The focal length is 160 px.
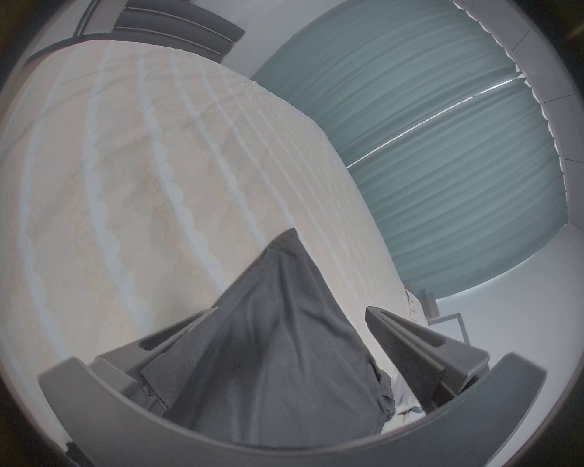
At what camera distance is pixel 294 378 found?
5.73 inches

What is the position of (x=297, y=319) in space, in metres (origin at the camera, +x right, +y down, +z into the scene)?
(0.008, 0.108, 0.185)

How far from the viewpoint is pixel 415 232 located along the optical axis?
4.042ft

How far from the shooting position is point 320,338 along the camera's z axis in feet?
0.661

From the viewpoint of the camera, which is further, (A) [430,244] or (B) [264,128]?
(A) [430,244]

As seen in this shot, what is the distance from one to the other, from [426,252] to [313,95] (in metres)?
1.852

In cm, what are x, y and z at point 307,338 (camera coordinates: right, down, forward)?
(2.2, 13.7, 18.4)

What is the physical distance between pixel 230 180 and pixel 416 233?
63.95 inches

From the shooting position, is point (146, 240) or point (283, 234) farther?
point (283, 234)

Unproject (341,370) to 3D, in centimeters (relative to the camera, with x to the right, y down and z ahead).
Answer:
(8.5, 22.5, 20.4)

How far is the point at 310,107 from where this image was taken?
4.096 ft

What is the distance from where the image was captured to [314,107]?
1.232 m

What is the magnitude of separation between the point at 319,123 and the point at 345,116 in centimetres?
24.1

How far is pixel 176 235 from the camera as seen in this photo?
125mm

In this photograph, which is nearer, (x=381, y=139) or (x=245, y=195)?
(x=245, y=195)

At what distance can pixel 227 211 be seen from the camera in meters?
0.179

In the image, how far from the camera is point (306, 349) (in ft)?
0.571

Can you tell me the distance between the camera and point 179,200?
0.137 m

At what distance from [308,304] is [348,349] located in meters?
0.139

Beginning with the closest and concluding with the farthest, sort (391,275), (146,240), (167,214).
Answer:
(146,240) → (167,214) → (391,275)

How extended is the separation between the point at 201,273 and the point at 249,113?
1.241ft

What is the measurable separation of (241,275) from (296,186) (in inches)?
9.32

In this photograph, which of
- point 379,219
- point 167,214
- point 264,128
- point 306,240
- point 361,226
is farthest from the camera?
point 379,219
